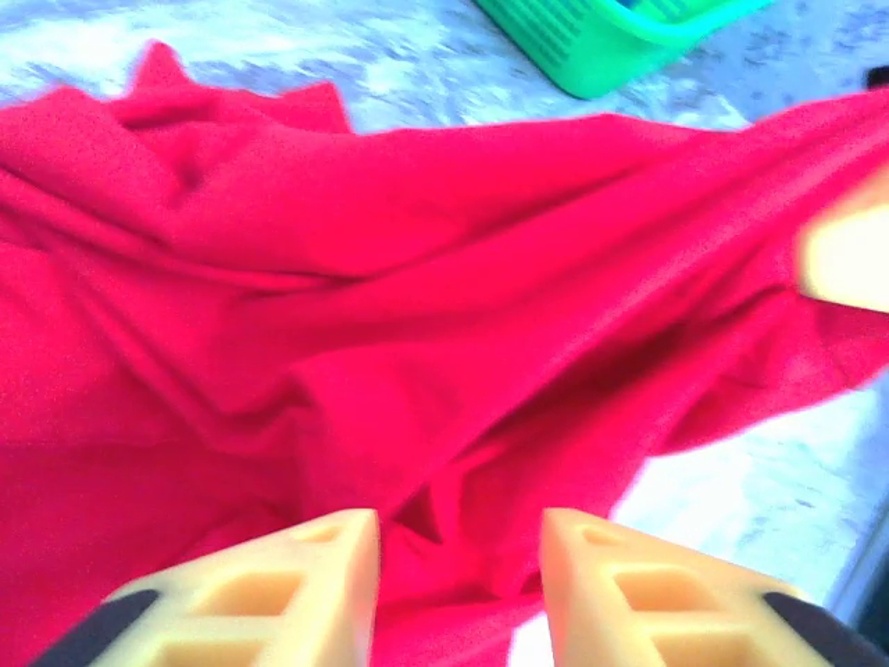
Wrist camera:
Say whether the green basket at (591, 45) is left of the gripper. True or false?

false

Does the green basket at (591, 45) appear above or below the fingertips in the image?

In the image, the green basket at (591, 45) is above the fingertips.

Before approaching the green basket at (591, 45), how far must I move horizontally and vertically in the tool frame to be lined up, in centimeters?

It's 10.3 centimeters right and 9.3 centimeters up in the gripper's frame.

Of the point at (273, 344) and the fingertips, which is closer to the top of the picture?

The point at (273, 344) is nearer the top of the picture than the fingertips.

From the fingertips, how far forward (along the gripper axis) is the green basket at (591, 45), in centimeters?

41.0 centimeters.

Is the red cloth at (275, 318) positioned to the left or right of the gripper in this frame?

The red cloth at (275, 318)? left.

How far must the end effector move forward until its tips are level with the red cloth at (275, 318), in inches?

Approximately 4.9 inches.

